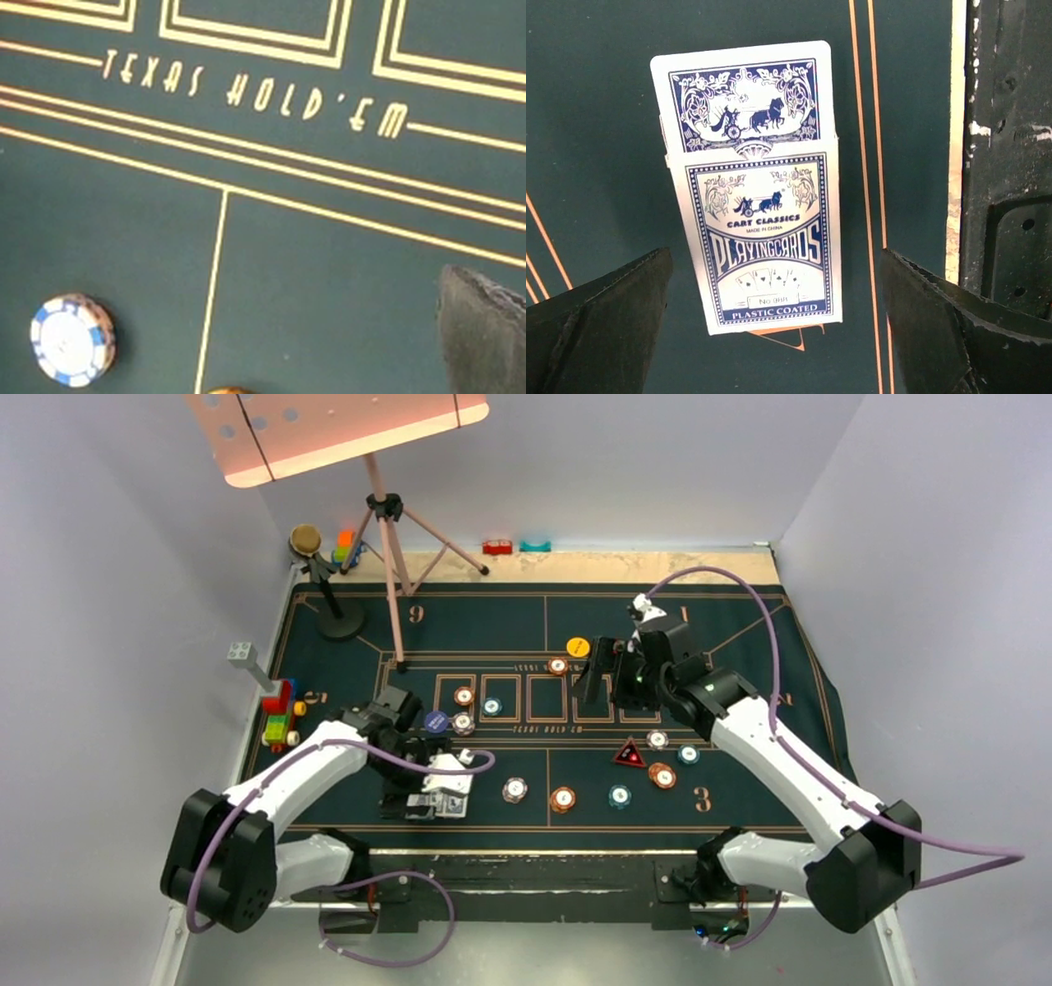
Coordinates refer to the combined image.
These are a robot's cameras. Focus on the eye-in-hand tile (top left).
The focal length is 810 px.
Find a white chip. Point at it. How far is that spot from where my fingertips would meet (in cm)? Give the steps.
Where the fingertips would meet: at (197, 328), depth ≈ 14.8 cm
White chip: at (71, 339), depth ≈ 35.9 cm
Forward = object depth − fingertip depth = 35.9 − 14.8 = 21.1 cm
Right of the fingertips ≈ -5.9 cm
Down from the fingertips ≈ 4.2 cm
Total distance = √(forward² + right² + down²) = √(21.1² + (-5.9)² + 4.2²) = 22.3 cm
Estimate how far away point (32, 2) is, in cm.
36.1
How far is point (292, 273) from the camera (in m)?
0.32
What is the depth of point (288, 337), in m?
0.33
